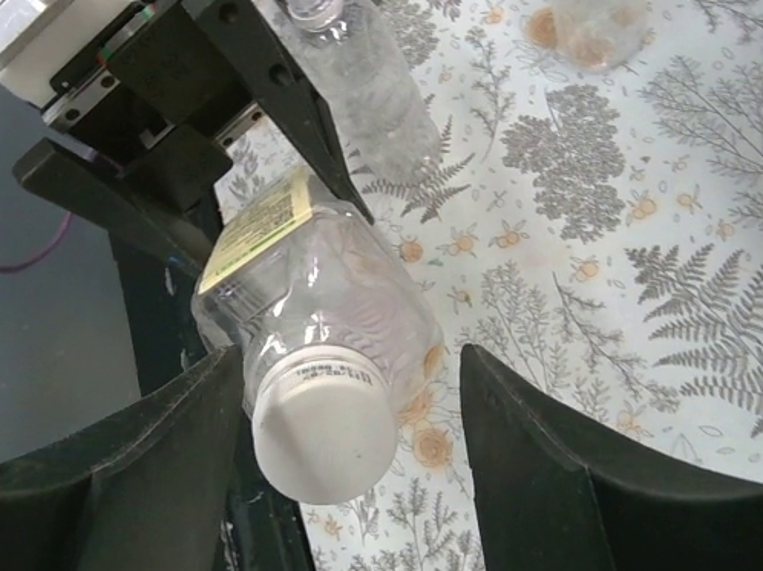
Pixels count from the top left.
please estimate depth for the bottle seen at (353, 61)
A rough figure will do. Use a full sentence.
The bottle seen at (353, 61) is at a depth of 36cm.
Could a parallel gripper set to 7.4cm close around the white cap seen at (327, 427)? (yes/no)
yes
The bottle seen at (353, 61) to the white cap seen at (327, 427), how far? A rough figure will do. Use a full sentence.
The estimated distance from the white cap seen at (327, 427) to the bottle seen at (353, 61) is 27cm.
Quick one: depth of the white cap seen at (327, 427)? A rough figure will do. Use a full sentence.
The white cap seen at (327, 427) appears at a camera distance of 16cm.
